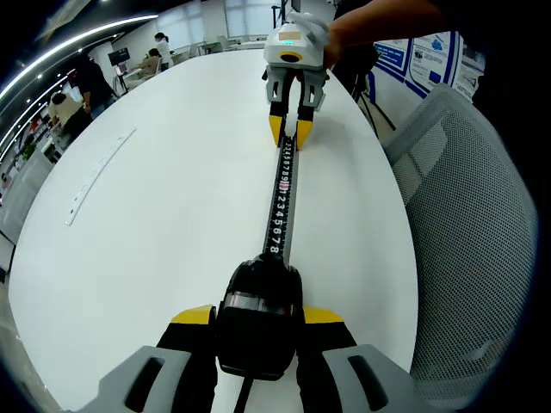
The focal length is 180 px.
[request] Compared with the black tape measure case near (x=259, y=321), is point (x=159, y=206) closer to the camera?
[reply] No.
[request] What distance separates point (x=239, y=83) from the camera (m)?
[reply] 0.463 m.
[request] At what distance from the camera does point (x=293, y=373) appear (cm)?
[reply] 12.2 cm.
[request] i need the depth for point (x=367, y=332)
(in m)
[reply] 0.136 m.
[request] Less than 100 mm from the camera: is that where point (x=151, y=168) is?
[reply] No.
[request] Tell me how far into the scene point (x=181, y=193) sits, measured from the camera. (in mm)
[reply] 233 mm.
